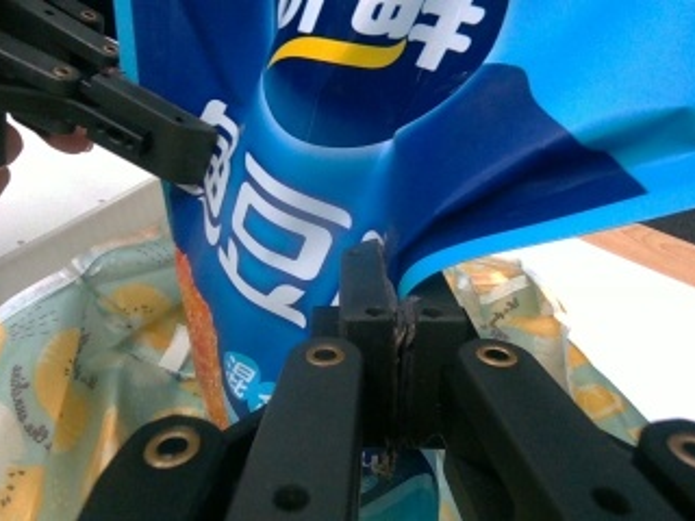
Measured from the camera, the spot at x=394, y=376 is 0.08 metres away.
Seen from the camera, of the spot at x=31, y=333 and the spot at x=378, y=357 the further one is the spot at x=31, y=333.
The z-distance from the camera to the spot at x=209, y=31 is 0.13 metres.
Measured from the camera, the spot at x=92, y=324 is 0.20 metres away.
The z-distance from the camera to the spot at x=244, y=170 is 0.13 metres.
The estimated depth of the spot at x=118, y=417 from the camera is 0.18 metres.
The direct distance between the spot at x=209, y=31 and the spot at x=394, y=376 works out to 0.11 metres.
In the real scene, the spot at x=118, y=417 and the spot at x=31, y=333 are separated by 0.05 metres, point to point.
